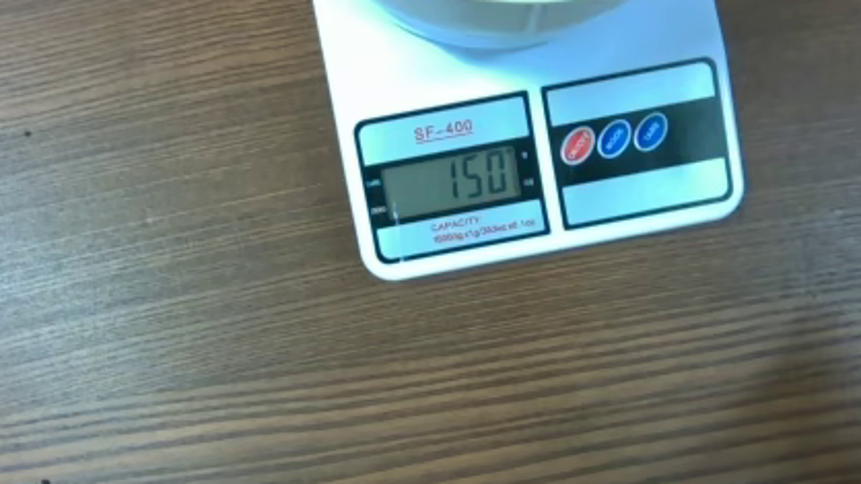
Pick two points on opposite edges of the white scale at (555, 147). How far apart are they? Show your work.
Actual size ≈ 15.1 cm
Edges: (335, 112), (722, 41)
Apparent size = √((722 - 335)² + (112 - 41)²) = 393 px
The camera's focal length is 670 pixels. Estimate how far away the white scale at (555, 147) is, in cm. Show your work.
Depth = focal length × actual size / apparent size = 670 × 15.1 / 393 = 25.7 cm
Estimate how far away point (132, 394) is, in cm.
27.4
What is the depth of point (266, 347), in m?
0.27
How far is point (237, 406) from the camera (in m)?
0.27
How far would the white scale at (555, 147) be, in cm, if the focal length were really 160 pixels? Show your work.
Depth = focal length × actual size / apparent size = 160 × 15.1 / 393 = 6.1 cm
